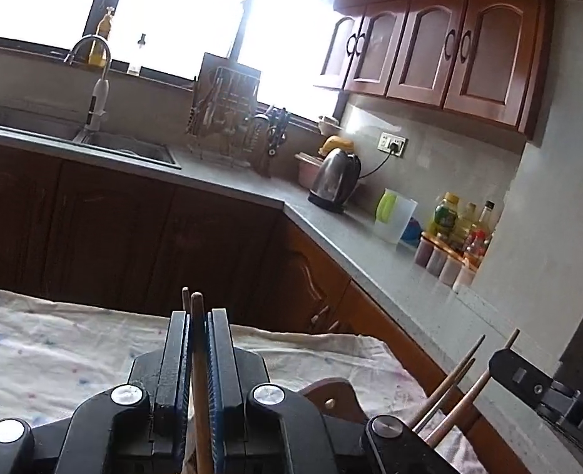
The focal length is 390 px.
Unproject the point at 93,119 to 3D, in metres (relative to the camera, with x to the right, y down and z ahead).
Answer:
(-0.739, -0.454, 1.285)

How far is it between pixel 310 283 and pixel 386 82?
79.1 cm

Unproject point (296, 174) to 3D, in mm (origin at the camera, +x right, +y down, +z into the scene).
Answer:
(29, -288, 1779)

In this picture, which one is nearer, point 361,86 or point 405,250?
point 405,250

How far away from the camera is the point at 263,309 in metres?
1.244

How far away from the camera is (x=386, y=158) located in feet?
5.577

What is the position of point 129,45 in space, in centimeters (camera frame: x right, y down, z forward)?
(-66.1, -83.9, 141.7)

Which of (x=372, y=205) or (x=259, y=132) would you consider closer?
(x=259, y=132)

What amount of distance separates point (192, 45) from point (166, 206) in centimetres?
96.0

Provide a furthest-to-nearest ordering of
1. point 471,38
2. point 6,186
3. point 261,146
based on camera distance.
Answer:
point 261,146 → point 471,38 → point 6,186

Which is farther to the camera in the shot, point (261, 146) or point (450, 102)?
point (261, 146)

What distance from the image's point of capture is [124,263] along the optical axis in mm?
1146

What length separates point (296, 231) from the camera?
3.859 ft

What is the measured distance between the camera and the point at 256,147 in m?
1.585

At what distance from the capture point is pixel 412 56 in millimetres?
1226

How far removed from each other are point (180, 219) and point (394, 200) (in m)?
0.702

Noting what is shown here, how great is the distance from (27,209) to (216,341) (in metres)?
1.135

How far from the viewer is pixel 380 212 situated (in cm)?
126.1

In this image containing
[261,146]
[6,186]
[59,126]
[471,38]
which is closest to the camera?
[6,186]

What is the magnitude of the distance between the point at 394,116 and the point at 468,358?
63.44 inches

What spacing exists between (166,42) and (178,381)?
1831 millimetres

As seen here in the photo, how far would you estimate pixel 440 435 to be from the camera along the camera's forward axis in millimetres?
201

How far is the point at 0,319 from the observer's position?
335mm
